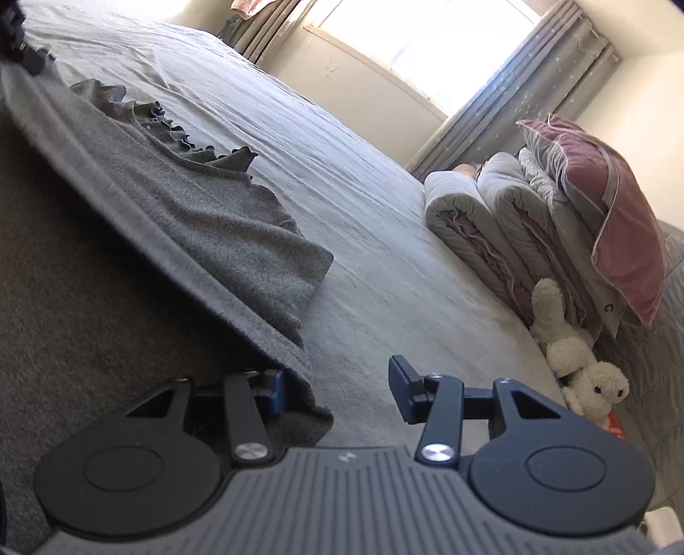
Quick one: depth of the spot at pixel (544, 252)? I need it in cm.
about 61.2 cm
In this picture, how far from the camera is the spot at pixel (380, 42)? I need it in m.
about 2.004 m
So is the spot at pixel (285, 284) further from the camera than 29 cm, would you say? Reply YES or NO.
NO
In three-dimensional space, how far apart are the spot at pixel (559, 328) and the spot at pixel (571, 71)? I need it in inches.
about 97.8 in
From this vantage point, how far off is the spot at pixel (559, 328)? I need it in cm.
about 53.6 cm
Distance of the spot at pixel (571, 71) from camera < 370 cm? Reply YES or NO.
YES
